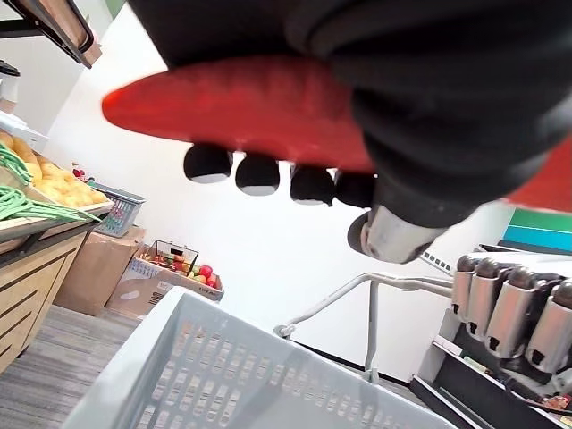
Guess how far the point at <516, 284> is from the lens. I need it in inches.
5.6in
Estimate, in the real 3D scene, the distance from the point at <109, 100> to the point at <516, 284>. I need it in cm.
19.9cm
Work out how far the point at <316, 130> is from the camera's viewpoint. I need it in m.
0.081m
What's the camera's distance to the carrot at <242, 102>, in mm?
79mm
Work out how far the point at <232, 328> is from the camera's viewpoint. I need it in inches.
11.2in
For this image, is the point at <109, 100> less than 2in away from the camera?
no
